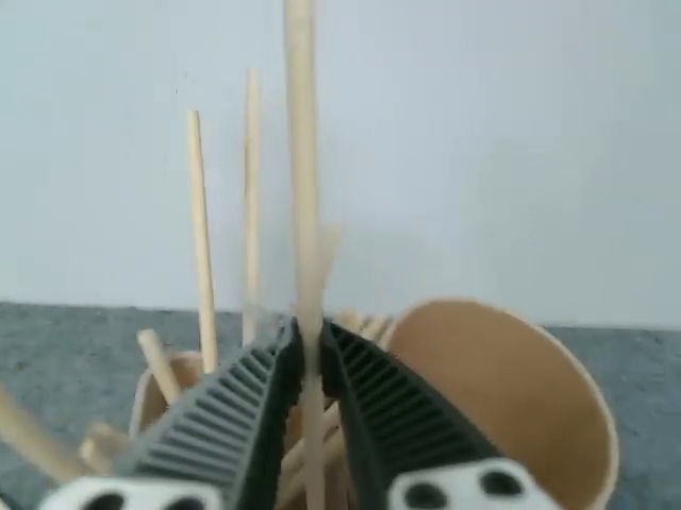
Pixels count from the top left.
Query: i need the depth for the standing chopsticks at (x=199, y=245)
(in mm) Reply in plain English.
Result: About 194 millimetres from the camera.
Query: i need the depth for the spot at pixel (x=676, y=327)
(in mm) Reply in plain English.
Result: About 548 millimetres from the camera.
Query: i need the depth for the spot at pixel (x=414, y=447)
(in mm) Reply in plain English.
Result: About 86 millimetres from the camera.
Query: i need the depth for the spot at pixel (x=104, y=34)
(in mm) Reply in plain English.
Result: About 248 millimetres from the camera.
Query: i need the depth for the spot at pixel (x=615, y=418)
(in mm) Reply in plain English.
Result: About 428 millimetres from the camera.
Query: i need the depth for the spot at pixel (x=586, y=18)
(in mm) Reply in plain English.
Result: About 284 millimetres from the camera.
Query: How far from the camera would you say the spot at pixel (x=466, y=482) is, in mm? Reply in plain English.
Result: I'd say 73 millimetres.
